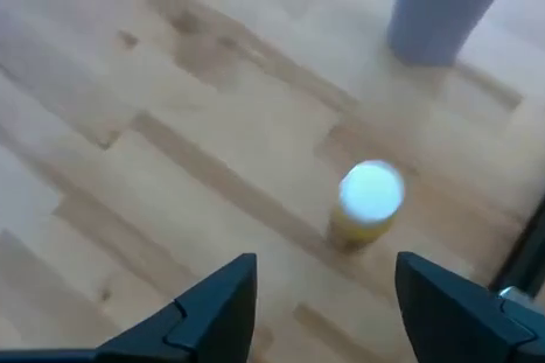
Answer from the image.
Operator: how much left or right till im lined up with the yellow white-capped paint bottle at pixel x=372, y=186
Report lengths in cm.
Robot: Probably 2.2 cm right.
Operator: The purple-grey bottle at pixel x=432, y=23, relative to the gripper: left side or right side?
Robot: I'd say right.
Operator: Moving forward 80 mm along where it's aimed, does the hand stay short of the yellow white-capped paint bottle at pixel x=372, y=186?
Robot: No
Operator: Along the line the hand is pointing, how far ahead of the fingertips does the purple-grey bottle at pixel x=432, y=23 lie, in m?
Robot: 0.176 m forward.
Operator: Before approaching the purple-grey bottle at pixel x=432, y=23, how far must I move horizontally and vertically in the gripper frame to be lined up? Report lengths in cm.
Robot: It's 7.6 cm right and 8.1 cm up in the gripper's frame.
